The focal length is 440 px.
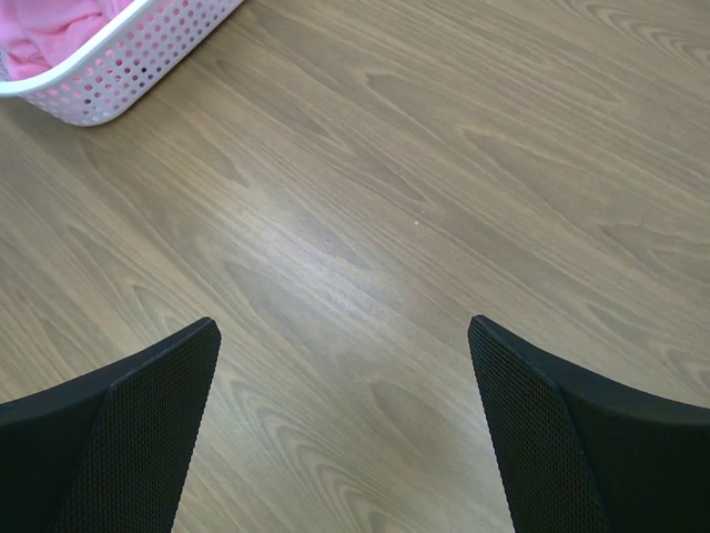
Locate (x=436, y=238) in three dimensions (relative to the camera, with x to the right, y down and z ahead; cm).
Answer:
(6.3, -2.5, 34.9)

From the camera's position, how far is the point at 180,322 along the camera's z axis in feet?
1.175

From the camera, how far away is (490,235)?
1.127 ft

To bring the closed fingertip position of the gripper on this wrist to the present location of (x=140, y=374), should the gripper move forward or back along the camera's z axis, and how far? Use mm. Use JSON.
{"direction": "back", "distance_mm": 51}

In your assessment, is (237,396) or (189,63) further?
(189,63)

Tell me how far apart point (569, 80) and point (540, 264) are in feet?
0.563

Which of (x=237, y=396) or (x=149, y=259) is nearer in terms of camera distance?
(x=237, y=396)

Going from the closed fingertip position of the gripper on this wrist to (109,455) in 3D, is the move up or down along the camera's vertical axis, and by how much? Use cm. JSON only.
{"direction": "down", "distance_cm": 1.8}

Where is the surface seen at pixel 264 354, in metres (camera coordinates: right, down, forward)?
(-0.072, 0.066, 0.340)

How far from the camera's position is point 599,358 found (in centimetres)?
30.6

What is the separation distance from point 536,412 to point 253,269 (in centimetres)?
29.7

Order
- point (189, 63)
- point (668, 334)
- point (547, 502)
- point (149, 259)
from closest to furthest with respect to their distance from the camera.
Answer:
point (547, 502) < point (668, 334) < point (149, 259) < point (189, 63)

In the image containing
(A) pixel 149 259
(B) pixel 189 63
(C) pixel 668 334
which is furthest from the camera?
(B) pixel 189 63

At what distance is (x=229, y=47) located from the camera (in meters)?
0.440

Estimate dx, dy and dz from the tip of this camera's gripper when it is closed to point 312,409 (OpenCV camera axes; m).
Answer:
(-0.028, 0.083, 0.174)

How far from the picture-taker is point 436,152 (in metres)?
0.372

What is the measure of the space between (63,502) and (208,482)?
10.90 inches

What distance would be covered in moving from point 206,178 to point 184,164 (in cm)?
2.8

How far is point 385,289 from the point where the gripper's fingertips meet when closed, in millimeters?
195

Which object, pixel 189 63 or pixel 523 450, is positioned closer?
pixel 523 450

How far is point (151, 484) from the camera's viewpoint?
0.102 metres

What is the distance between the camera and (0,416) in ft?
0.234

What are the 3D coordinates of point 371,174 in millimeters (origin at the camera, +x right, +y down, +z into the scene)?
(12, -81, 374)

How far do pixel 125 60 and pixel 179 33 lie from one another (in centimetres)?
5.8

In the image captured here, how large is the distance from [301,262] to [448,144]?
0.524ft

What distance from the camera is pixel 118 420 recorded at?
0.089m

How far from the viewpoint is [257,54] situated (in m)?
0.432
